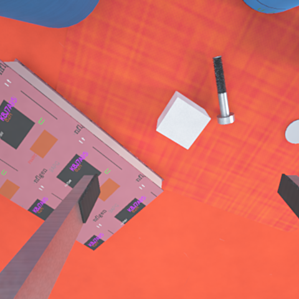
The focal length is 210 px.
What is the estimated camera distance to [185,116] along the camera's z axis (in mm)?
159

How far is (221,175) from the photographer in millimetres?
212

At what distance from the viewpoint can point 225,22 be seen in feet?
0.514

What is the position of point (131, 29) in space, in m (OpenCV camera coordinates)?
(-0.014, -0.095, 0.165)

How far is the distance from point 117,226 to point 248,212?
147 mm

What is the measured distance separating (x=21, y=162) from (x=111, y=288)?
224mm

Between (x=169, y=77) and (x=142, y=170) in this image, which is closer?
(x=169, y=77)

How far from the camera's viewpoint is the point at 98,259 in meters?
0.279

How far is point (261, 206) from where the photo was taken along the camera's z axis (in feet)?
0.736

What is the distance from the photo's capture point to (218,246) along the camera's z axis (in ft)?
0.835

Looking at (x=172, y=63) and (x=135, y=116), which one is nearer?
(x=172, y=63)

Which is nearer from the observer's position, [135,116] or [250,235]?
[135,116]

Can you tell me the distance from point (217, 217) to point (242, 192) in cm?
4.3

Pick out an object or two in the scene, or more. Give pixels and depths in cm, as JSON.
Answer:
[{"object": "cube", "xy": [182, 120], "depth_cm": 16.0}, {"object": "book", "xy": [51, 152], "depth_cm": 19.3}, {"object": "bolt", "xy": [221, 94], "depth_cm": 16.8}, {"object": "coin", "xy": [297, 131], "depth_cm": 18.4}]

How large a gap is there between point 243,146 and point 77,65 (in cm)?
16.8

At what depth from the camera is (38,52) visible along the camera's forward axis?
0.179 meters

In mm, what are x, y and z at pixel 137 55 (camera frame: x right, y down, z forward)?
(-10, -78, 172)

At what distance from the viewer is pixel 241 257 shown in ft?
0.853
